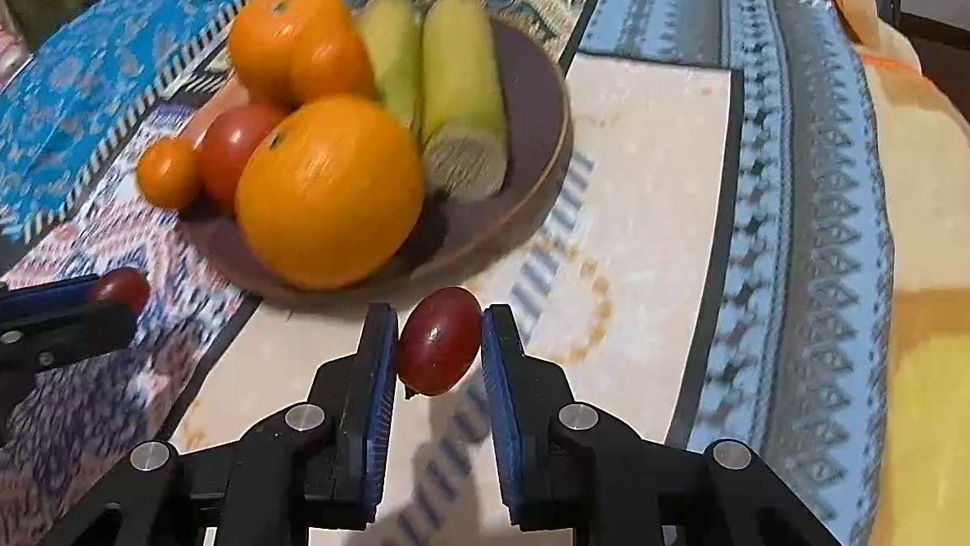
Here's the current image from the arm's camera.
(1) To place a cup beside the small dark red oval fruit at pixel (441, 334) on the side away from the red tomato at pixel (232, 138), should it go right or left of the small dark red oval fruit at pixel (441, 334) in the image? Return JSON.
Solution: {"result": "right"}
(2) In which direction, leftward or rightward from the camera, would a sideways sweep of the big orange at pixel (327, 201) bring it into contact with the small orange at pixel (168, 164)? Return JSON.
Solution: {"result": "leftward"}
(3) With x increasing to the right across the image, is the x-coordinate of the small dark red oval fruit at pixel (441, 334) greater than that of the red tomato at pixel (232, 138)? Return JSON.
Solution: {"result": "yes"}
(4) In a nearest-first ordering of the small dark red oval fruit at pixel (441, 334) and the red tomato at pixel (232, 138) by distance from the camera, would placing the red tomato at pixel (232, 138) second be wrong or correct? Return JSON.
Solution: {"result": "correct"}
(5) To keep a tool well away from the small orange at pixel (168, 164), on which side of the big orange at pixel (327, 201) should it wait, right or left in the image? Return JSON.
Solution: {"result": "right"}
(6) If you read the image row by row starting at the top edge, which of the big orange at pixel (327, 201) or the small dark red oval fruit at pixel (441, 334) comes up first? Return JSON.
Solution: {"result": "the big orange"}
